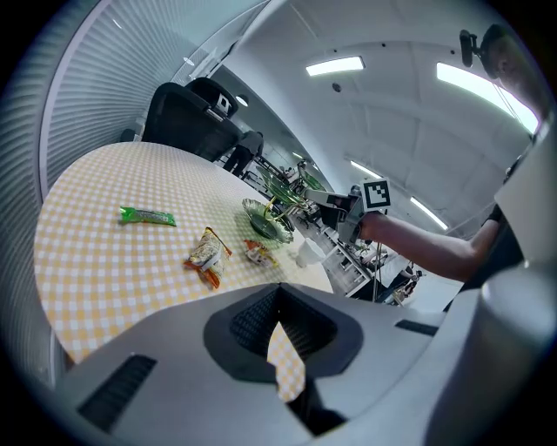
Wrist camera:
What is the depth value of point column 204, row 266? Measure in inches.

7.7 in

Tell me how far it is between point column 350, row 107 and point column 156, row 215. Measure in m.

4.248 m

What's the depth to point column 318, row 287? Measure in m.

0.441 m

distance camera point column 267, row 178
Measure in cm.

33.9 cm

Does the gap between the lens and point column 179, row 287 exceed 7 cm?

yes

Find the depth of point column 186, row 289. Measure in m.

0.164 m

